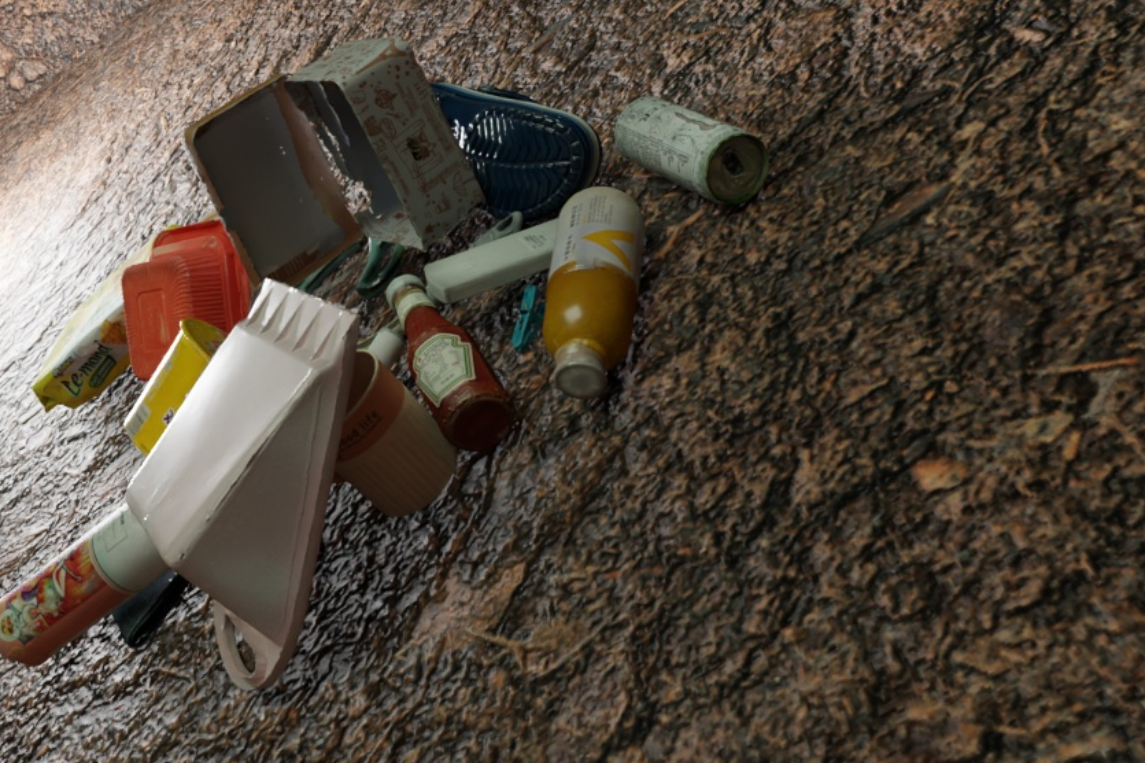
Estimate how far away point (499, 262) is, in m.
1.031
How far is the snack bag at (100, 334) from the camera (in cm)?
148.2
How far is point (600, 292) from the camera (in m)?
0.899
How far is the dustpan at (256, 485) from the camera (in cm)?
92.7
